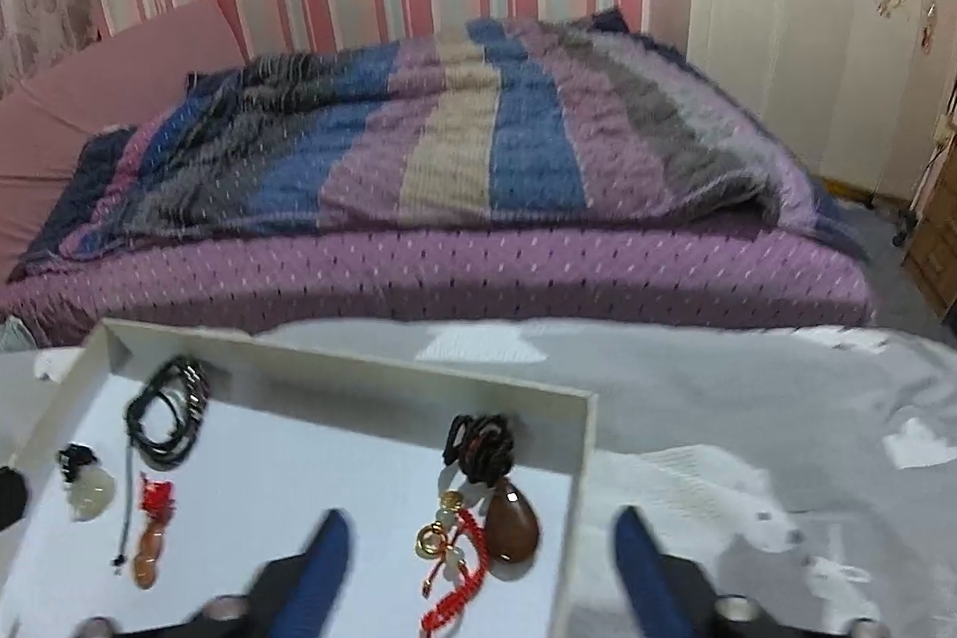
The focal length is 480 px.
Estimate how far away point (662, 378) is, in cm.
25.4
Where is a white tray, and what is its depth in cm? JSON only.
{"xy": [301, 434], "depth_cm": 24.5}
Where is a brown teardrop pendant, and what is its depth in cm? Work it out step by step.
Location: (510, 516)
Edges: (512, 484), (512, 564)
Size in the image = 564 - 484 = 80 px
Real size ≈ 3.5 cm
Distance from the camera = focal length · real size / size in the image = 480 · 3.5 / 80 = 21.0 cm
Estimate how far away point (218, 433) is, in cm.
24.7
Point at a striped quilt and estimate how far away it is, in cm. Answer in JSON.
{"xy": [488, 124], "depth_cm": 98.4}
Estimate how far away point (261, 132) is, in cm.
111.3
